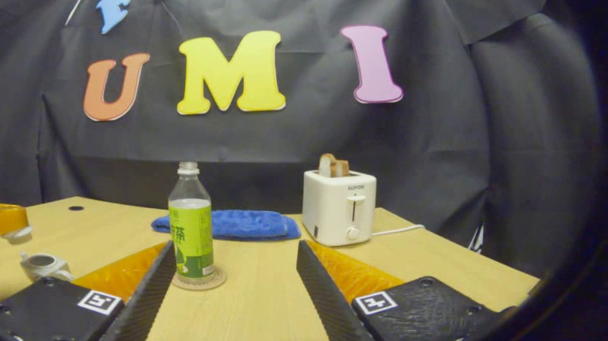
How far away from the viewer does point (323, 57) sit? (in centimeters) 68.8 cm or so.
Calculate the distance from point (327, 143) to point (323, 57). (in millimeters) I'd say 310 mm.
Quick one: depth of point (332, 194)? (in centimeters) Close to 46.7 cm.
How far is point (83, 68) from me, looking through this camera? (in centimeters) Around 63.1 cm.
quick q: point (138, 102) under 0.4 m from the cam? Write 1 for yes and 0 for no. 0
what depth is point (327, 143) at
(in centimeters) Roughly 70.1 cm from the viewpoint.
